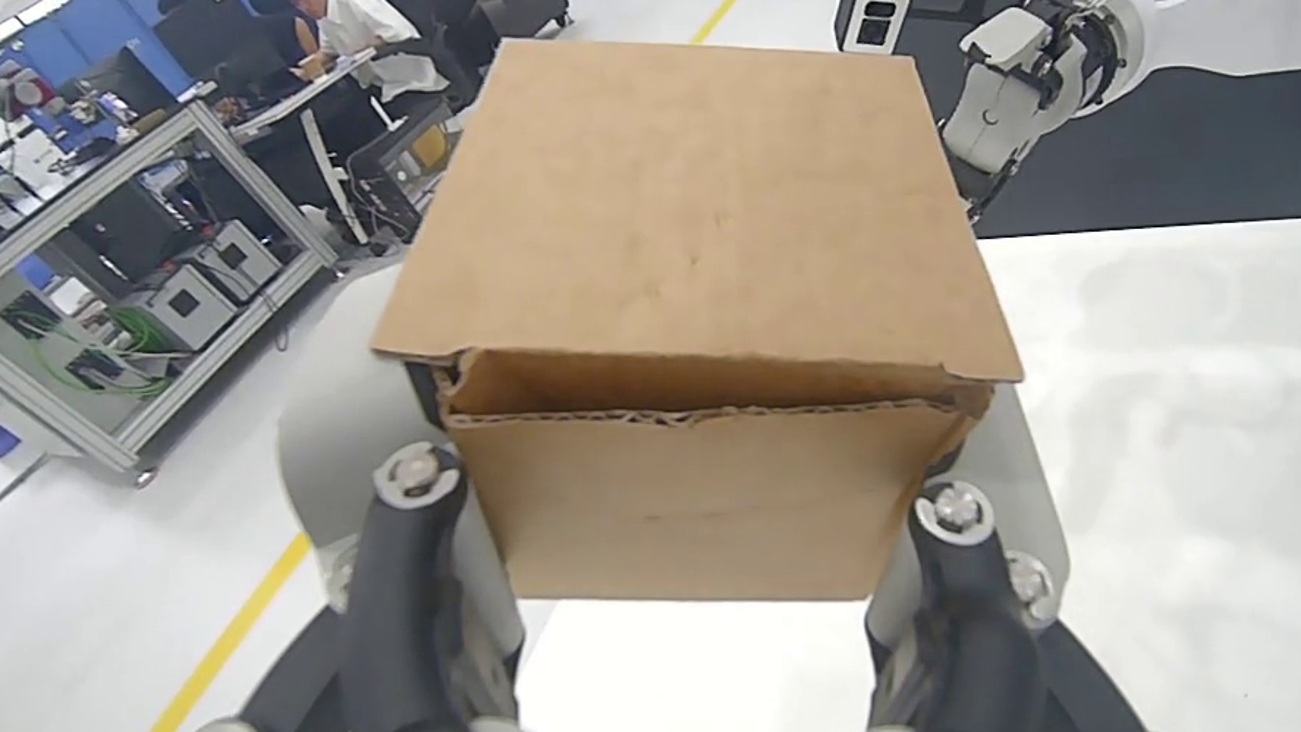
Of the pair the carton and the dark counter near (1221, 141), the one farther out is the dark counter.
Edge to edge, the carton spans 3.4 inches.
